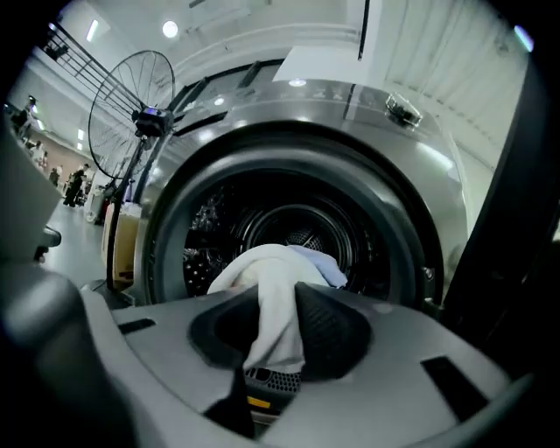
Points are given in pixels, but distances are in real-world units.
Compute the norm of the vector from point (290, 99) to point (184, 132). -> ~23.7cm
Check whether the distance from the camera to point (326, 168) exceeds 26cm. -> no
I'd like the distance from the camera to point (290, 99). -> ~16.2cm
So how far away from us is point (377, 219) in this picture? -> ~15.4cm
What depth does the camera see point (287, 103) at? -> ~16.1cm
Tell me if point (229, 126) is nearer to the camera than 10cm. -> no
